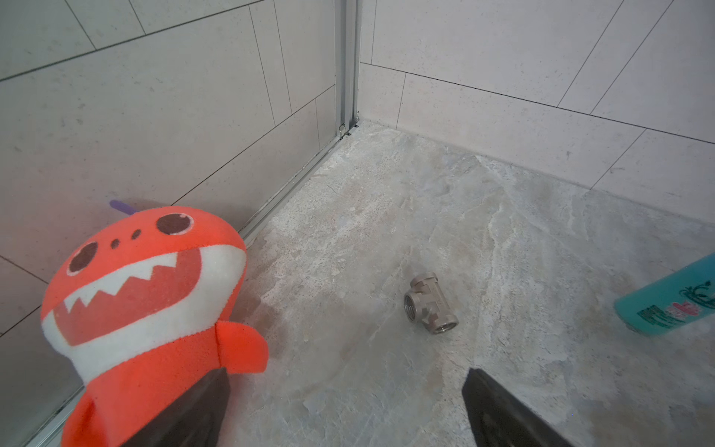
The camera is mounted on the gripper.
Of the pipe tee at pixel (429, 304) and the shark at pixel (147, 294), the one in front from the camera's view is the shark.
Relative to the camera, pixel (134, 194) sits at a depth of 8.2 inches.
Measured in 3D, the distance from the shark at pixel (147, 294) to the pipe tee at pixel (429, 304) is 7.9 inches.
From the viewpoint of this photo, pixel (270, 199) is 14.0 inches away.
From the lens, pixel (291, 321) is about 8.9 inches away.
